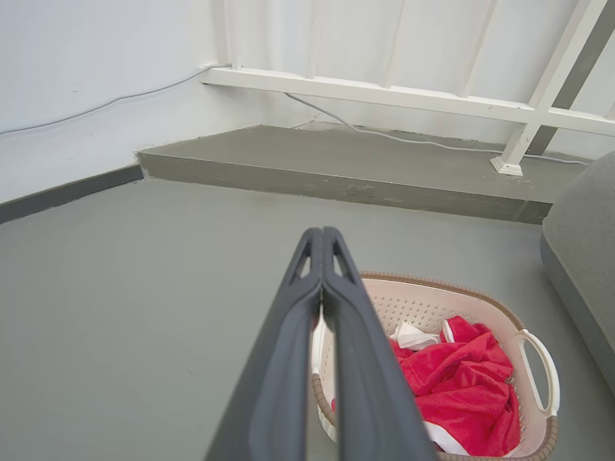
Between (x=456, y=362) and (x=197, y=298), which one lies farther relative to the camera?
(x=197, y=298)

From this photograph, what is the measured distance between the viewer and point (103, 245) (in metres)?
0.645

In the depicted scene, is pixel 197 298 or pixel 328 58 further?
pixel 328 58

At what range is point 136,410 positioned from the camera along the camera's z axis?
1.425 ft

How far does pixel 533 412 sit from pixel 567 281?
0.297 metres

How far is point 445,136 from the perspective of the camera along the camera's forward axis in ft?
3.388

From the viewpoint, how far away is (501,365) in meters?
0.408

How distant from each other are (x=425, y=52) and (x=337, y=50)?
0.253m

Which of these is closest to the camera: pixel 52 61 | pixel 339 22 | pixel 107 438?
pixel 107 438

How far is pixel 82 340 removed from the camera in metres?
0.499

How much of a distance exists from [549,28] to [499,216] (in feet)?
1.794

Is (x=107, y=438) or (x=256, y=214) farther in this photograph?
(x=256, y=214)

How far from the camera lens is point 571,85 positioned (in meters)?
0.859

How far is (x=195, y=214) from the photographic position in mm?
736

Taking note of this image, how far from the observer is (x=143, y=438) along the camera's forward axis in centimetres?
41.0

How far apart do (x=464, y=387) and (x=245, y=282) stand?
395mm

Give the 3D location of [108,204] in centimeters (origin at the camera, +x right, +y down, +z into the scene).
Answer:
(-47.1, -6.2, 73.6)

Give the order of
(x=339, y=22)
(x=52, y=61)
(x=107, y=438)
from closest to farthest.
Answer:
(x=107, y=438)
(x=52, y=61)
(x=339, y=22)

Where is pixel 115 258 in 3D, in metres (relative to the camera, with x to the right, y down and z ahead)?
(-0.384, 0.056, 0.626)

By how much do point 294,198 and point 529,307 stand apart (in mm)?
563

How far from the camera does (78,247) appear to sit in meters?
0.638

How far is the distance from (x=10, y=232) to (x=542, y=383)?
105.2 centimetres

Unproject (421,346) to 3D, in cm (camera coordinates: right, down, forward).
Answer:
(17.6, 17.8, 48.4)
